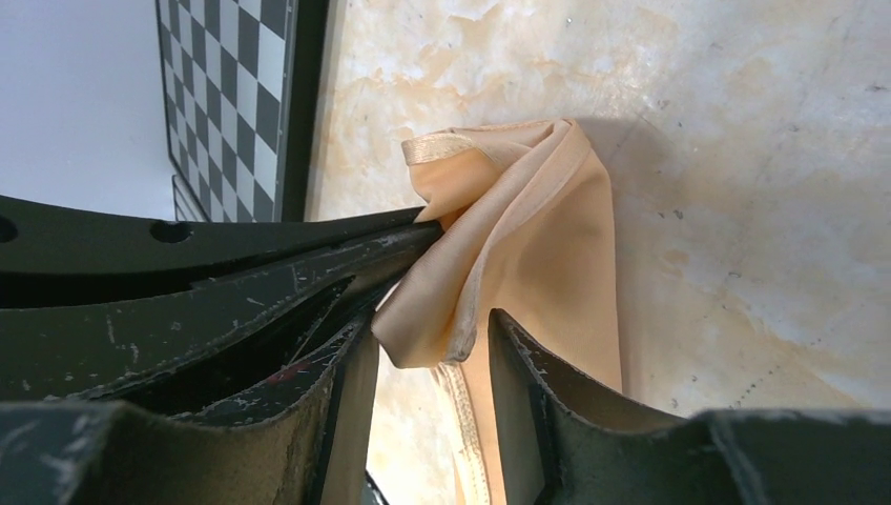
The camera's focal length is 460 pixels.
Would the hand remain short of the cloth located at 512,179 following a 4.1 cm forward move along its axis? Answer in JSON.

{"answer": false}

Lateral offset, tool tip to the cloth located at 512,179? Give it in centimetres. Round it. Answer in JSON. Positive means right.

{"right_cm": 2}

